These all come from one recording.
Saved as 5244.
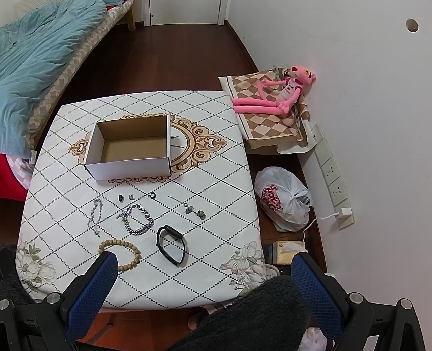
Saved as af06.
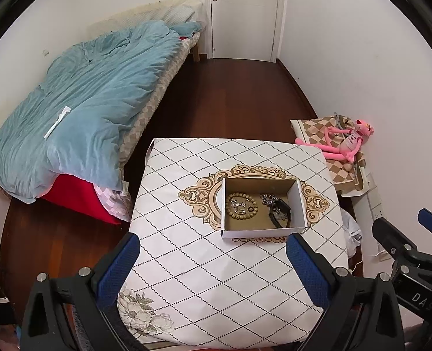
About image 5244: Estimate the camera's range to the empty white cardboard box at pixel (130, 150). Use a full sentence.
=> Looking through the camera, the empty white cardboard box at pixel (130, 150) is about 18.5 in away.
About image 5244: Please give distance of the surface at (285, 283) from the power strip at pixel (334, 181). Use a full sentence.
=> In the real scene, the surface at (285, 283) and the power strip at pixel (334, 181) are separated by 21.9 in, point to point.
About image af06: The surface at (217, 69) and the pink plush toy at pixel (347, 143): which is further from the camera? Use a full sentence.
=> Of the surface at (217, 69) and the pink plush toy at pixel (347, 143), the one farther from the camera is the surface at (217, 69).
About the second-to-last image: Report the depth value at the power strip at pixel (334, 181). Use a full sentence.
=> The scene depth at the power strip at pixel (334, 181) is 28.6 in.
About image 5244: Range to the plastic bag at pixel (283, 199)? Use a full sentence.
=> The z-distance from the camera to the plastic bag at pixel (283, 199) is 30.0 in.
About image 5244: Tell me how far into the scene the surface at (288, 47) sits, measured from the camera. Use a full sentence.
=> The distance from the camera to the surface at (288, 47) comes out to 36.5 in.
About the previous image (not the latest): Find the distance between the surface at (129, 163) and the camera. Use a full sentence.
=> The estimated depth of the surface at (129, 163) from the camera is 15.1 in.
